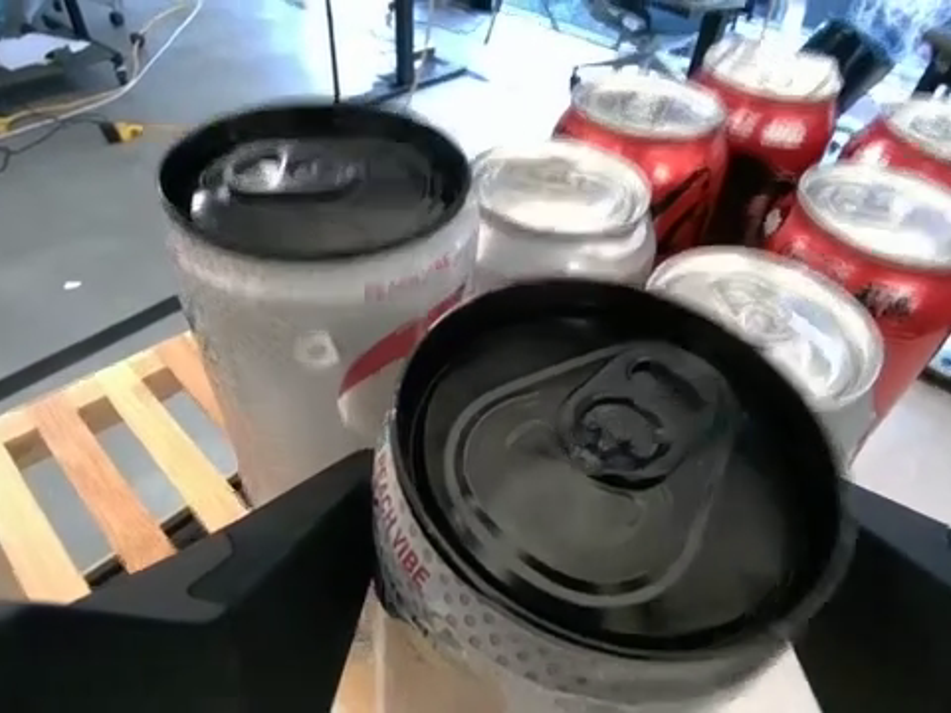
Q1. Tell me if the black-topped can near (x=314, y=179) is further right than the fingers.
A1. No

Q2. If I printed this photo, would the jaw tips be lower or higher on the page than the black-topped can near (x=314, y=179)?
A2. Lower

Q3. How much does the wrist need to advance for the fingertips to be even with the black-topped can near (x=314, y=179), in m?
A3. 0.016

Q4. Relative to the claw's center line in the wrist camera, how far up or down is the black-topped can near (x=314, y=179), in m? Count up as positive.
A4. +0.048

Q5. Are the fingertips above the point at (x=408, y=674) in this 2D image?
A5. Yes

